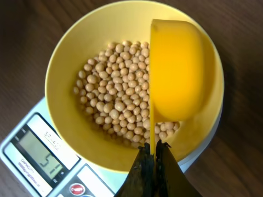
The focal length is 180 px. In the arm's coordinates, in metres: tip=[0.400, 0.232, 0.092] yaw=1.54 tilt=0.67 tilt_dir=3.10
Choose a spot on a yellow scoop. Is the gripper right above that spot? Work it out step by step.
Yellow scoop: at (177, 72)
Where the gripper would land: (148, 151)
Gap right in the picture ≈ 0.015 m
Gap up in the picture ≈ 0.046 m
Picture right, in the arm's axes = (cos(yaw), sin(yaw)) = (cos(1.54), sin(1.54)) = (0.031, 1.000)
Picture up, in the arm's axes = (-sin(yaw), cos(yaw)) = (-1.000, 0.031)
Move = gap right × picture right + gap up × picture up = 0.015 × (0.031, 1.000) + 0.046 × (-1.000, 0.031) = (-0.046, 0.016) m
Goal = tip + move = (0.400, 0.232) + (-0.046, 0.016) = (0.354, 0.248) m
Distance to move = √((-0.046)² + 0.016²) = 0.049 m
Lined up (within 0.02 m)? 0.049 ≥ 0.02, so no
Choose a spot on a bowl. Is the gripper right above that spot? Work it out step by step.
Bowl: at (68, 50)
Where the gripper would land: (148, 151)
Gap right in the picture ≈ -0.059 m
Gap up in the picture ≈ 0.075 m
Picture right, in the arm's axes = (cos(yaw), sin(yaw)) = (cos(1.54), sin(1.54)) = (0.031, 1.000)
Picture up, in the arm's axes = (-sin(yaw), cos(yaw)) = (-1.000, 0.031)
Move = gap right × picture right + gap up × picture up = -0.059 × (0.031, 1.000) + 0.075 × (-1.000, 0.031) = (-0.077, -0.057) m
Goal = tip + move = (0.400, 0.232) + (-0.077, -0.057) = (0.323, 0.175) m
Distance to move = √((-0.077)² + (-0.057)²) = 0.096 m
Lined up (within 0.02 m)? 0.096 ≥ 0.02, so no
